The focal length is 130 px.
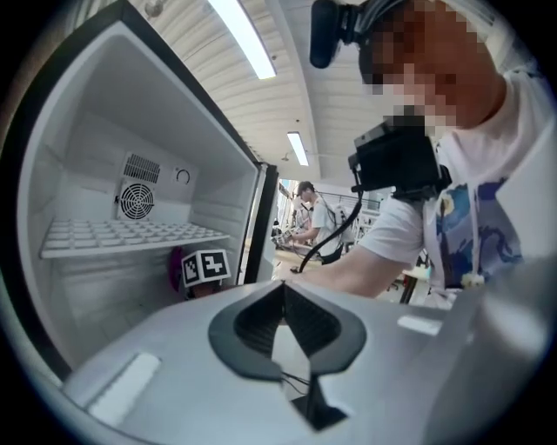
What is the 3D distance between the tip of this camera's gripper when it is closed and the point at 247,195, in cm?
23.0

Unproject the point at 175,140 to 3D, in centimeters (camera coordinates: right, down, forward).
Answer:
(-18.9, -14.3, 18.7)

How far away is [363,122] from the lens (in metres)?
1.47

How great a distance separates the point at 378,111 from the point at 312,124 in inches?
36.50

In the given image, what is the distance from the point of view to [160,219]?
0.838 ft

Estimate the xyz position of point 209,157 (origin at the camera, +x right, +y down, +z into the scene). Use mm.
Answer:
(-150, -132, 257)

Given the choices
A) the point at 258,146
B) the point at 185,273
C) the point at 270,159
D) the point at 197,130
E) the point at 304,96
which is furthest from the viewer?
the point at 270,159

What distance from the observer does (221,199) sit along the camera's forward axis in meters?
0.32

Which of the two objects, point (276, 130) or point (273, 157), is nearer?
point (276, 130)

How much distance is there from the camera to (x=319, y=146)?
2.41 m

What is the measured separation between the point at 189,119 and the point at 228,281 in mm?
333

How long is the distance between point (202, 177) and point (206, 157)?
95 mm

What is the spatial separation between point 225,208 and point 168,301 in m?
0.31

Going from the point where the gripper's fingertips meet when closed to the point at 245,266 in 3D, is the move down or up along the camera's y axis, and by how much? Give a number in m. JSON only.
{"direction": "down", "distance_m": 0.071}

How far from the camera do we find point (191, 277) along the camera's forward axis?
215 millimetres

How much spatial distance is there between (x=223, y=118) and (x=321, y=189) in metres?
4.19

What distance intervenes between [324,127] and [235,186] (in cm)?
223.6

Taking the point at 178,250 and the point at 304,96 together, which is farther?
the point at 304,96

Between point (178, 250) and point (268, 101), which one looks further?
point (268, 101)

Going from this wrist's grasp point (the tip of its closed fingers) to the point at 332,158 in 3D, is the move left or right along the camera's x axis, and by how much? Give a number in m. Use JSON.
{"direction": "right", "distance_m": 1.233}

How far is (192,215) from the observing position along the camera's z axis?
13.28 inches

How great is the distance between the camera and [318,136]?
2097 mm

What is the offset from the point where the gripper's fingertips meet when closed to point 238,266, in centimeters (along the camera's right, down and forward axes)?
(-10.4, 6.6, 19.3)

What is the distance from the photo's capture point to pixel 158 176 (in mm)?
237

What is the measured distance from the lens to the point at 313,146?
2169 millimetres

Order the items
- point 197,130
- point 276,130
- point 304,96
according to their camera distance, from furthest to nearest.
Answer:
point 276,130, point 304,96, point 197,130

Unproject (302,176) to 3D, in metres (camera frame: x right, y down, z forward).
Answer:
(0.757, -1.270, 3.878)
